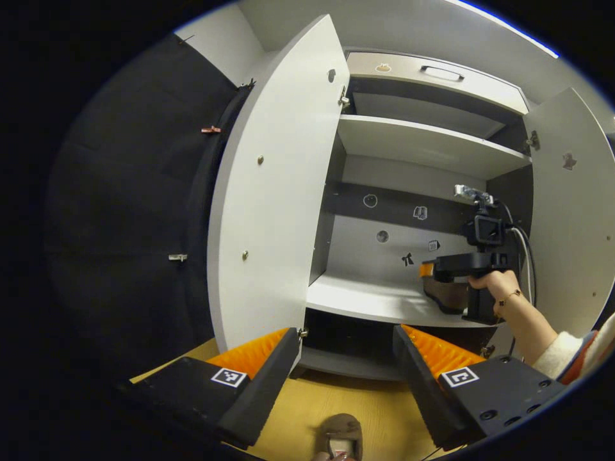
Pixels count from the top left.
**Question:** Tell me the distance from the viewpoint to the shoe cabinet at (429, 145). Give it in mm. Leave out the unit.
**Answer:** 398

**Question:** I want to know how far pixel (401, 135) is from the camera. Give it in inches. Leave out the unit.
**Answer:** 15.6

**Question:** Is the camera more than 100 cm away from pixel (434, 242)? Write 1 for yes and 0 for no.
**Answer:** 0

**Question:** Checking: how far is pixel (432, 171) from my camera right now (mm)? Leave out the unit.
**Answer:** 536

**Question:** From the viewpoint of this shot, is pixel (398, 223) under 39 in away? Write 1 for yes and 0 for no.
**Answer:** 1

